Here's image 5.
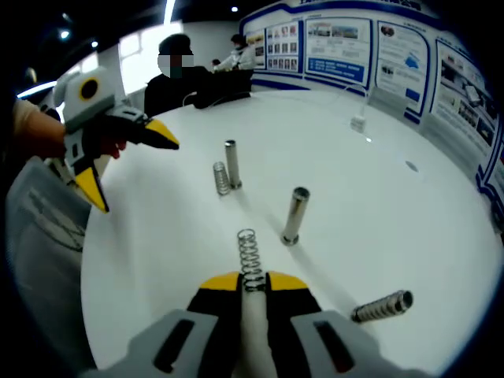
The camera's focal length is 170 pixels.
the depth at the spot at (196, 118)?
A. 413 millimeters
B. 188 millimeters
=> A
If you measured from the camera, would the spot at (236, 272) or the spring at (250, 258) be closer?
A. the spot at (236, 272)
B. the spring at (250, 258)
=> A
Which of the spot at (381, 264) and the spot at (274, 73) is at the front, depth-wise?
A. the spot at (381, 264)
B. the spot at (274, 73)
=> A
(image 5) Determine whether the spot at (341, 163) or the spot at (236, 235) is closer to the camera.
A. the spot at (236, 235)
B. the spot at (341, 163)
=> A
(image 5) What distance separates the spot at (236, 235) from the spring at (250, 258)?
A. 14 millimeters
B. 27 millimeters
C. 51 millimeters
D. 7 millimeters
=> B
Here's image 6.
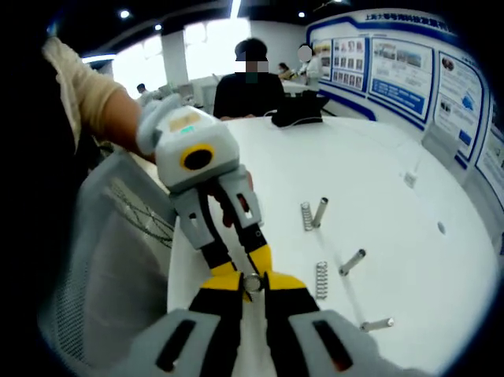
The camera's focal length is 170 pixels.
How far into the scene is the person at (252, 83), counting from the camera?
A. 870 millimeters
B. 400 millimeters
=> A
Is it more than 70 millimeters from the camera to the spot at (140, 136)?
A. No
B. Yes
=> B
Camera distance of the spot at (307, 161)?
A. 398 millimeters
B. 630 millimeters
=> A
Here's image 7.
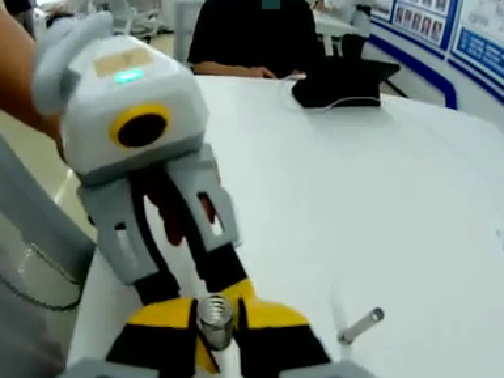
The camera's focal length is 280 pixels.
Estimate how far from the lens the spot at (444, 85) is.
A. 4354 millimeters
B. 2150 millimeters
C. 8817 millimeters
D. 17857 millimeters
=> B
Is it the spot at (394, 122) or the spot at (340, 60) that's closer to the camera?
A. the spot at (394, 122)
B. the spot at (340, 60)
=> B
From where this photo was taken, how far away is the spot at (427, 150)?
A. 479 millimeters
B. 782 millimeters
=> A
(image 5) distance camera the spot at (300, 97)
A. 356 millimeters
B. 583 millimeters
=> B
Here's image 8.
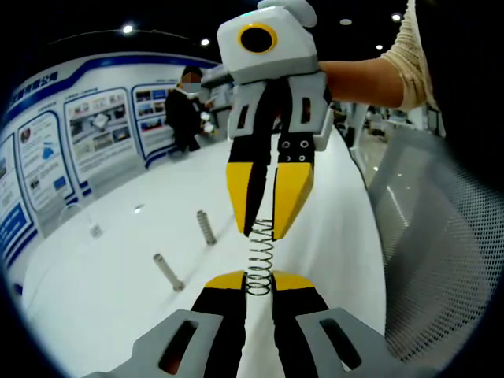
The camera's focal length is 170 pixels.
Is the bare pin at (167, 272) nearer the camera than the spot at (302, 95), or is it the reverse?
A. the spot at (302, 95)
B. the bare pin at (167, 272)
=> A
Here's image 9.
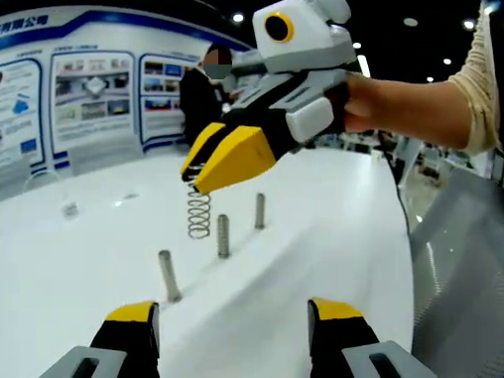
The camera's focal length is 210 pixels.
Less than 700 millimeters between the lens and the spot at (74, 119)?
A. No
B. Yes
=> A
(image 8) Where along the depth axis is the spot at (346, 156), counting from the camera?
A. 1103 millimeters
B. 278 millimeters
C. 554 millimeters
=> C
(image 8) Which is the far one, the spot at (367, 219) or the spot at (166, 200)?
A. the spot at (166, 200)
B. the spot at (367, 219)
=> A
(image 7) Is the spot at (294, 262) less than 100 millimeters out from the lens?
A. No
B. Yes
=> A
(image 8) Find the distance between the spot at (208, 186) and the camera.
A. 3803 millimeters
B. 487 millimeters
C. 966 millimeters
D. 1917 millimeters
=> B
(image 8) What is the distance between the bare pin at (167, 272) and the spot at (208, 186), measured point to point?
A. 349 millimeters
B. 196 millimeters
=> A
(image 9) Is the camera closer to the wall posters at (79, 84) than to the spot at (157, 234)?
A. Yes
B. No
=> B
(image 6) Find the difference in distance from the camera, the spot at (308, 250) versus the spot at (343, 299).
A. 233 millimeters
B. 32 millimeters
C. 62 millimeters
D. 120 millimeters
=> C
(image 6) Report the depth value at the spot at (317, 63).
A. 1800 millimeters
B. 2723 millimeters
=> A
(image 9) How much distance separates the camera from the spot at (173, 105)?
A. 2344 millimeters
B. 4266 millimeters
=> A
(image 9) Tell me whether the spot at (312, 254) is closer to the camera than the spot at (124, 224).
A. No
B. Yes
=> B
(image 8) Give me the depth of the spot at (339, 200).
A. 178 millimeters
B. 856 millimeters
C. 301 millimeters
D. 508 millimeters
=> C
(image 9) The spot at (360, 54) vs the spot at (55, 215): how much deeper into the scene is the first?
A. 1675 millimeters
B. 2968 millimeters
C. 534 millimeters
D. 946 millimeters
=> B
